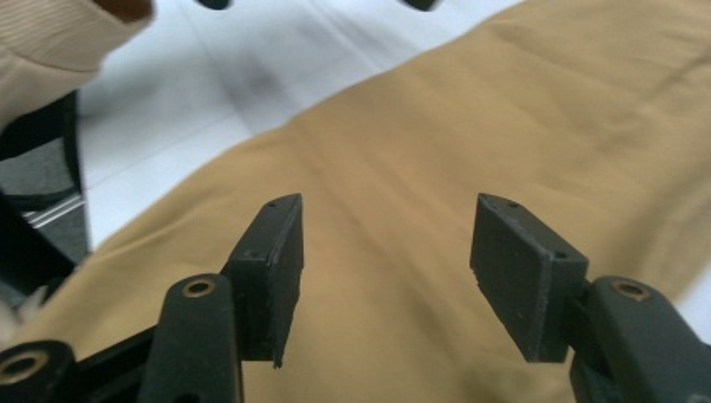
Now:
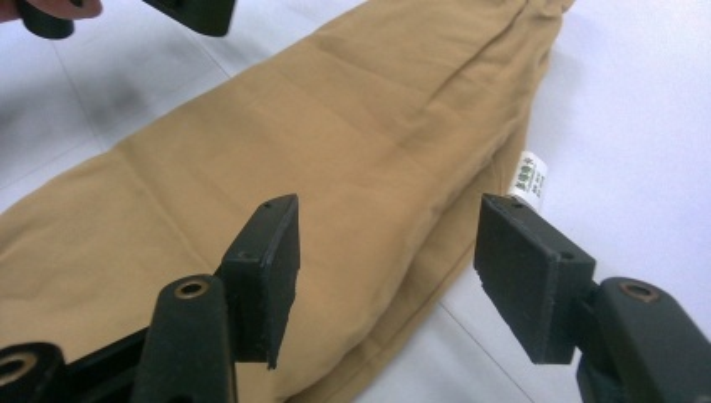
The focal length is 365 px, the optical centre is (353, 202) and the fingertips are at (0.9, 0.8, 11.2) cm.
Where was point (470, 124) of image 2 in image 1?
[685, 132]
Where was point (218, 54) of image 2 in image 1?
[352, 41]
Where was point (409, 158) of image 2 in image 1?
[611, 164]
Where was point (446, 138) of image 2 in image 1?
[657, 146]
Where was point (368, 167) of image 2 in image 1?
[561, 169]
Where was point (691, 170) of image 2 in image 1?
out of view
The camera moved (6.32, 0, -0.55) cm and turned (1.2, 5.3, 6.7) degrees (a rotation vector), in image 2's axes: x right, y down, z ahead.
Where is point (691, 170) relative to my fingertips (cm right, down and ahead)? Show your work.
In image 1: out of view, so can't triangulate
Depth ≈ 15.6 cm
Right of the camera ≈ 14.6 cm
Down from the camera ≈ -1.4 cm
Offset = (right, down, depth) − fingertips = (14.6, -1.4, 15.6) − (0.9, 0.8, 11.2) = (13.7, -2.2, 4.4) cm
Would closing now pinch that exact spot? no
